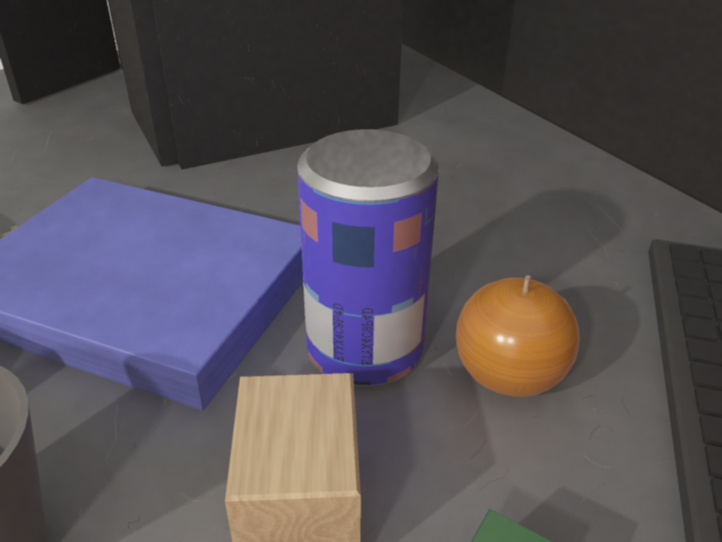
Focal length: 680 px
The camera sees the block at 295,461 at a depth of 26.2 cm.
As far as I can tell, the can at 366,252 is 31.0 cm from the camera.
The depth of the box at 146,287 is 39.1 cm.
The picture puts the point at 341,369 at a depth of 35.7 cm.
Given the point at 687,534 and the point at 10,106, the farther one from the lens is the point at 10,106.
The depth of the point at 151,12 exceeds that of the point at 258,321 by 10.1 cm.
The direct distance between the can at 366,252 and the block at 295,461 works out to 9.8 cm.
As far as I can tell, the point at 139,291 is 38.7 cm from the camera.
